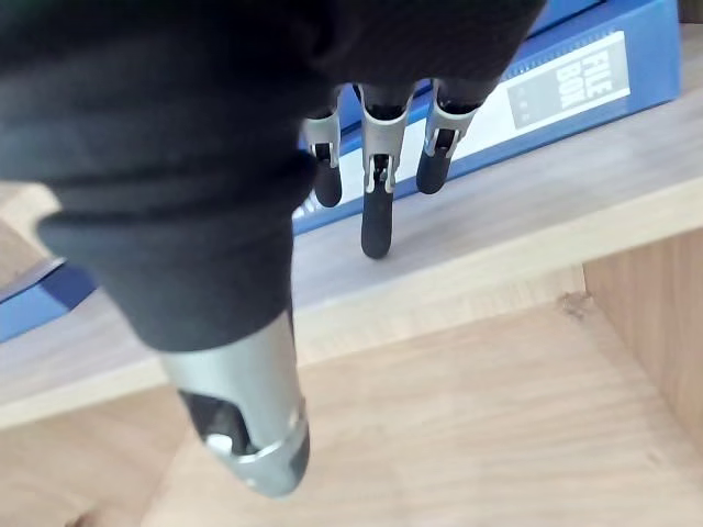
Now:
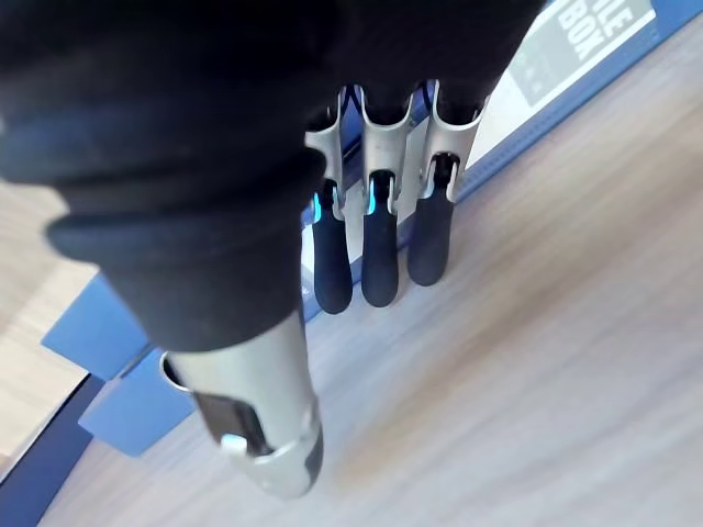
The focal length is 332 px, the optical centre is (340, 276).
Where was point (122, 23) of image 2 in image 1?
on the gripper
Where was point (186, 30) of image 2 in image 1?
on the gripper
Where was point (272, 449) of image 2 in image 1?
on the gripper
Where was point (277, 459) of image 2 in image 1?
on the gripper
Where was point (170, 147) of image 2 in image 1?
on the gripper
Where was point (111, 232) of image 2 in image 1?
on the gripper
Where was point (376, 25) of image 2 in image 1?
on the gripper
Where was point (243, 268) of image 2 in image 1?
on the gripper
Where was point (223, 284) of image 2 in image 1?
on the gripper
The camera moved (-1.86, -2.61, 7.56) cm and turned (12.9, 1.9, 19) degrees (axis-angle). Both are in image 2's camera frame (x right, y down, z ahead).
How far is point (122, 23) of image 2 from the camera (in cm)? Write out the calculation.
Match in image 1: it moves with the camera, so can't triangulate
Depth by eye ≈ 3.7 cm
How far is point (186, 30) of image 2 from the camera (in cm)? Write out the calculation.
Match in image 1: it moves with the camera, so can't triangulate
Depth by eye ≈ 4.0 cm
